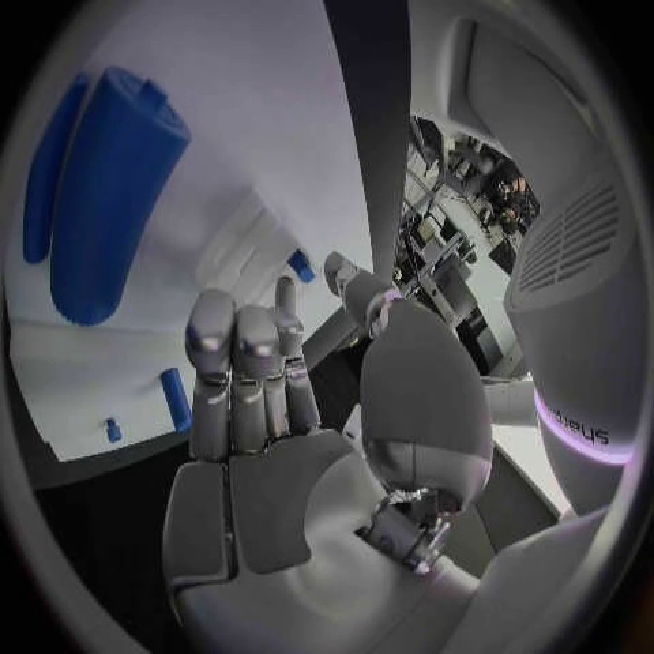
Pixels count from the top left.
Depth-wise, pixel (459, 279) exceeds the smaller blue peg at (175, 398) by 0.978 m.
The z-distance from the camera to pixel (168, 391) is 0.119 m.
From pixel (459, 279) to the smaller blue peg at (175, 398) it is 1.516 m.
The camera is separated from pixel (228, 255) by 0.111 m.
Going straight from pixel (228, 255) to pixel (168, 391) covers 0.104 m.
